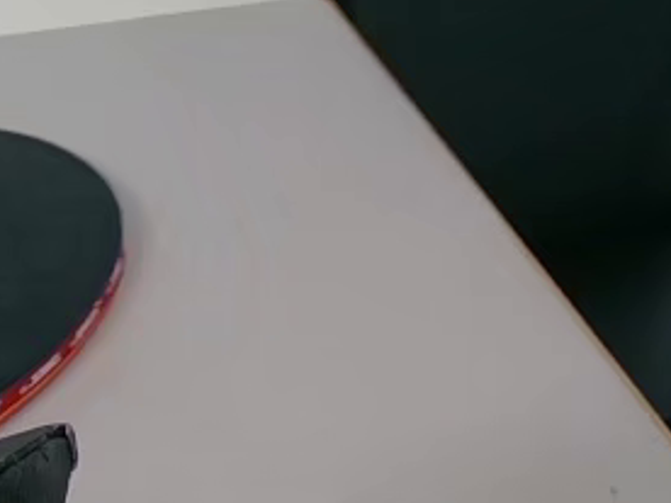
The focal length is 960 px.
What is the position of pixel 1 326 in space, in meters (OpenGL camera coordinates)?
(-0.094, -0.021, -0.266)

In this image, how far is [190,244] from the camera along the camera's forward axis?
1.013ft

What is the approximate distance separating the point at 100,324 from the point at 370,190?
107 mm

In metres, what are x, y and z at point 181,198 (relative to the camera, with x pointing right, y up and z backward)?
(-0.053, 0.018, -0.331)

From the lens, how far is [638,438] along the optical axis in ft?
0.775

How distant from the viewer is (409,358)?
26.3 centimetres

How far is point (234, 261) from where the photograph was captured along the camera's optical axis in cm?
30.1

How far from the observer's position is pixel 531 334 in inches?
10.69

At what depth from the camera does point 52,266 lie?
289 mm

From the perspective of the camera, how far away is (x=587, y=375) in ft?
0.842

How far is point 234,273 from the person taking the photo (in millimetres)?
297

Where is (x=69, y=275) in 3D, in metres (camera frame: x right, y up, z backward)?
(-0.079, -0.007, -0.284)

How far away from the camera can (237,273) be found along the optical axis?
0.296 metres

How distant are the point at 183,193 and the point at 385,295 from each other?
0.088 m
